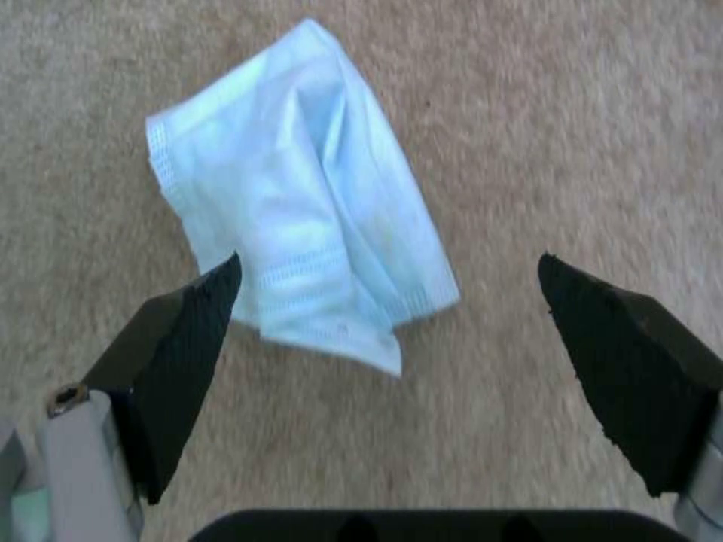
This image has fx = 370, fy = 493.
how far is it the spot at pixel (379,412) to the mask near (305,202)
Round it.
Measured in 3D, the distance from the spot at pixel (379,412) to the mask near (305,202) is 7 cm.
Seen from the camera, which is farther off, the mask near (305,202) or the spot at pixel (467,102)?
Out of the mask near (305,202) and the spot at pixel (467,102), the one further from the camera is the spot at pixel (467,102).
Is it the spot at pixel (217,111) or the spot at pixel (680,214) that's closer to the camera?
For the spot at pixel (217,111) versus the spot at pixel (680,214), closer to the camera is the spot at pixel (217,111).
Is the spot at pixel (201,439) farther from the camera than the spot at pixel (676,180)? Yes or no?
No.
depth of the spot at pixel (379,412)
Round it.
In camera coordinates, the spot at pixel (379,412) has a depth of 14 cm.
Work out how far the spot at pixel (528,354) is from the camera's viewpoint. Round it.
Seen from the camera, the spot at pixel (528,354) lies at a depth of 15 cm.
